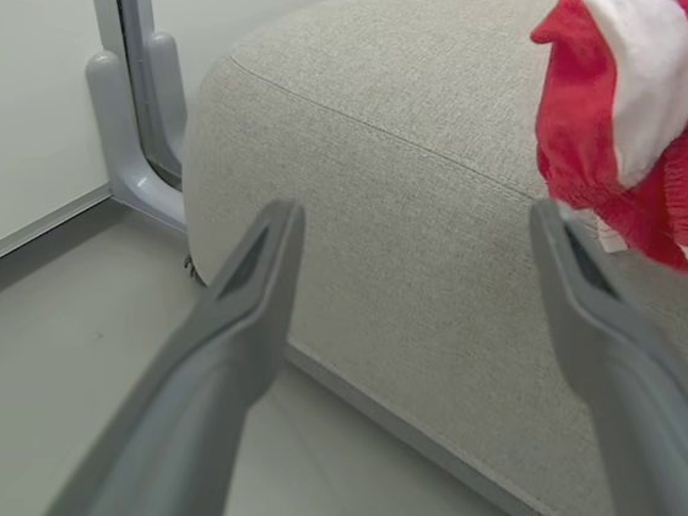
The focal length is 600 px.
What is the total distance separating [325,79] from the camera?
16.72 inches

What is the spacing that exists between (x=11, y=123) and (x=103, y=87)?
102 mm

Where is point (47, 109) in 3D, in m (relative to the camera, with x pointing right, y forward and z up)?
(-0.306, 0.651, 0.155)

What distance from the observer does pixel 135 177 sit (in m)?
0.766

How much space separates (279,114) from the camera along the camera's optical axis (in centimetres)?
43.2

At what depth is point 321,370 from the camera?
569mm

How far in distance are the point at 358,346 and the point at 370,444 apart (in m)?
0.175

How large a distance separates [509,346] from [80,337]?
0.504 meters

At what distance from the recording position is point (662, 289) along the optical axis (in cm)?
29.8

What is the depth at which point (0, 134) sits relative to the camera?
62.6cm

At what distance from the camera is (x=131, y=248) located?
0.798 m

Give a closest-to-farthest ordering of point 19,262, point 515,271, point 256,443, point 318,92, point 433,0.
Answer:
point 515,271 < point 318,92 < point 433,0 < point 256,443 < point 19,262

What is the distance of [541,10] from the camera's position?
479 mm

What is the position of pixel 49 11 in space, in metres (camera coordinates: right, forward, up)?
(-0.288, 0.601, 0.242)

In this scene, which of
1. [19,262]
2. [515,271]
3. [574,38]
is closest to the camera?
[574,38]

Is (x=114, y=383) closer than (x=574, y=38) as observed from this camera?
No

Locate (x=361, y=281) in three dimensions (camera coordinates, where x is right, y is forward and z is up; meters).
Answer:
(0.012, 0.425, -0.015)

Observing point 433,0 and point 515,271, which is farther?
point 433,0

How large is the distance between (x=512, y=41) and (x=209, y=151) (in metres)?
0.254

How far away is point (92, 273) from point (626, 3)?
713 mm

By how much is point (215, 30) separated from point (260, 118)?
0.405 meters

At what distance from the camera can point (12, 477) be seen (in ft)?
1.907

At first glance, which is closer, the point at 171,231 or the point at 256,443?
the point at 256,443
